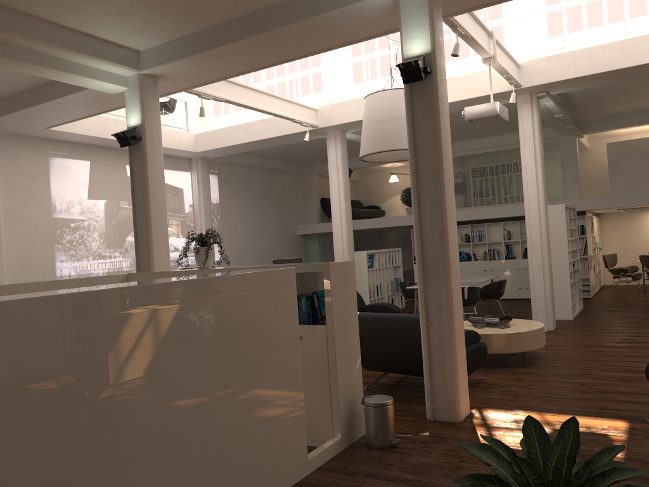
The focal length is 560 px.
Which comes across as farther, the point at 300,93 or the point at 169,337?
the point at 300,93

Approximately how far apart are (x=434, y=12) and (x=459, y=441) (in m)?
4.71

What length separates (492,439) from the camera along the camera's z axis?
355 centimetres

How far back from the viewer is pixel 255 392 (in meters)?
4.60

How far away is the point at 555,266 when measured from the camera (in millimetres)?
13257

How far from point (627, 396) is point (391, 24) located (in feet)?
18.4

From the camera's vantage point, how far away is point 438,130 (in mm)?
6358

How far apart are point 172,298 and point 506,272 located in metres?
15.7

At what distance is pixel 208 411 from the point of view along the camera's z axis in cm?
411

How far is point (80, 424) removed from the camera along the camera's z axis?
127 inches

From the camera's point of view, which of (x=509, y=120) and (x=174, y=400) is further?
(x=509, y=120)

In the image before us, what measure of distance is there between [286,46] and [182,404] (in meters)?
5.78

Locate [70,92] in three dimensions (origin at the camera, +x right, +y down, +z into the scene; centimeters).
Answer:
(-437, -260, 967)

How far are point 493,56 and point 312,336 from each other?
6081 millimetres

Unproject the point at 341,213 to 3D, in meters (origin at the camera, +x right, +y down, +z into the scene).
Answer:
(0.44, -0.76, 14.27)

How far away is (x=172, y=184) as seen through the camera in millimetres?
16158

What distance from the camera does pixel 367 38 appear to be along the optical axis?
26.2 feet

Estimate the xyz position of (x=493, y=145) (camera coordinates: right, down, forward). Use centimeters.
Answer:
(557, -323, 1854)

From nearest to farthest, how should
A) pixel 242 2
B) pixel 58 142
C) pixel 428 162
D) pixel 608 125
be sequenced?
pixel 428 162
pixel 242 2
pixel 58 142
pixel 608 125

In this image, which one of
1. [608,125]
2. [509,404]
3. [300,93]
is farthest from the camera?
[608,125]

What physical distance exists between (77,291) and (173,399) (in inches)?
40.0

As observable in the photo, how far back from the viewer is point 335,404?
5.75m

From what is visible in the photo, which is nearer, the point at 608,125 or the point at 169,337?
the point at 169,337
